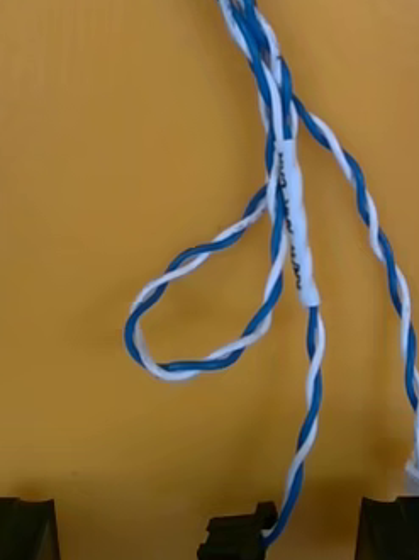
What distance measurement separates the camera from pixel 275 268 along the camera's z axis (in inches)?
3.67

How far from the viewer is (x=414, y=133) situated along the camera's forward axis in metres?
0.091

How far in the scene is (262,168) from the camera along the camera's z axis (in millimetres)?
92

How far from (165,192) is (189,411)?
34 millimetres

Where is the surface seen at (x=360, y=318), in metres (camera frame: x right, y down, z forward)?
(0.022, 0.005, 0.101)

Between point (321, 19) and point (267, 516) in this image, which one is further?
point (267, 516)

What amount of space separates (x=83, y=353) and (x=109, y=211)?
2.2 cm

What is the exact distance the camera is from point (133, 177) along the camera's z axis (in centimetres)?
9.2

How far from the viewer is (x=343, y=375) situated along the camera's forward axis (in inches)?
4.09

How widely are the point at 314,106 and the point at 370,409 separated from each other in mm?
48

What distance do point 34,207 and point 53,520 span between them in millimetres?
48

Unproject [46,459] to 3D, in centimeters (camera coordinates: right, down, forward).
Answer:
(-2.5, 2.7, 10.7)

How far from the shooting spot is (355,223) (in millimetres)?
95

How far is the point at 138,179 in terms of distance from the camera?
0.302 feet

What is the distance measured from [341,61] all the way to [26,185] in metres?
0.046

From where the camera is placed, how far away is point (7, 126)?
0.291 ft

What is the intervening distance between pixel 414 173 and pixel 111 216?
0.043 m

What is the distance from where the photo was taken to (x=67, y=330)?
9.9 cm

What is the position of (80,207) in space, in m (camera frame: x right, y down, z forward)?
(-0.018, -0.010, 0.093)

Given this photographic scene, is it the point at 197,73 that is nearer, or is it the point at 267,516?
the point at 197,73
